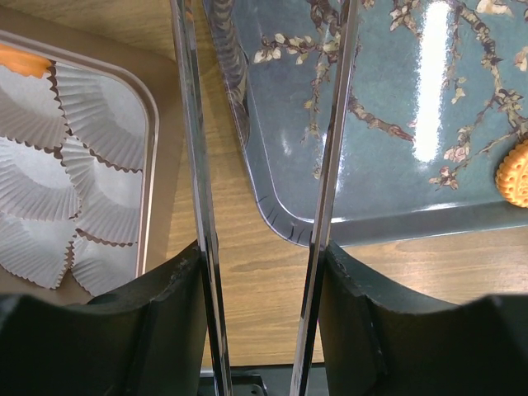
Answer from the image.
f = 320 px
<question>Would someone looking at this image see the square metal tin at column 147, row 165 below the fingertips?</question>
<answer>no</answer>
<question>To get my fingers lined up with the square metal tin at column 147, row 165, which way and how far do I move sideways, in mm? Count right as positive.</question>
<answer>-60</answer>
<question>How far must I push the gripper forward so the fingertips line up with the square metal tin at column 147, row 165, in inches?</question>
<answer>1.5</answer>
